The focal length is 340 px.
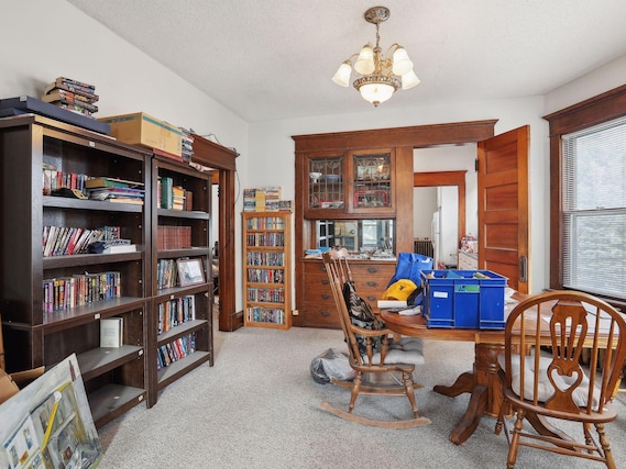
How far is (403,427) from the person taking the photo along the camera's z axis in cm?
200

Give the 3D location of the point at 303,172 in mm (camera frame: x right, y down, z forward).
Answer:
(-124, -786, 4351)

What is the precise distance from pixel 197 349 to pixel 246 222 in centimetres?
177

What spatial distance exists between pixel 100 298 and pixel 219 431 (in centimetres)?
114

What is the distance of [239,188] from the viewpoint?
441cm

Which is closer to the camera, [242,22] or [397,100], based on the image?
[242,22]

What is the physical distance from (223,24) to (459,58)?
1910mm

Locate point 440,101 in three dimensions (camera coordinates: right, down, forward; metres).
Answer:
(1.45, -1.51, 3.83)

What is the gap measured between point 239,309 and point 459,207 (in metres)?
4.36

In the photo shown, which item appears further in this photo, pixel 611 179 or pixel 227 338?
pixel 227 338

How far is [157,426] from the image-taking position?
6.83 ft

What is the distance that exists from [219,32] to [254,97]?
3.97 feet

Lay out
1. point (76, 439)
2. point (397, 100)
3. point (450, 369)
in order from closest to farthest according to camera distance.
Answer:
point (76, 439) → point (450, 369) → point (397, 100)

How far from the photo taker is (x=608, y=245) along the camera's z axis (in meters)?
2.98

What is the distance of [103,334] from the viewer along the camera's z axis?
234cm

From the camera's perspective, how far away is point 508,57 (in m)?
2.82

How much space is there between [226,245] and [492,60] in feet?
10.9

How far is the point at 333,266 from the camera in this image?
7.58 ft

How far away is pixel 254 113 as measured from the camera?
422 cm

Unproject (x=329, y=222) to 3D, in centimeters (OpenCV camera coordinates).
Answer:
(22, -16, 457)

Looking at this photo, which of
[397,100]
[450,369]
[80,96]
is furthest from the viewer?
[397,100]

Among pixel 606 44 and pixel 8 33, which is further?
pixel 606 44

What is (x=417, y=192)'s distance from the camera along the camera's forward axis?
789cm
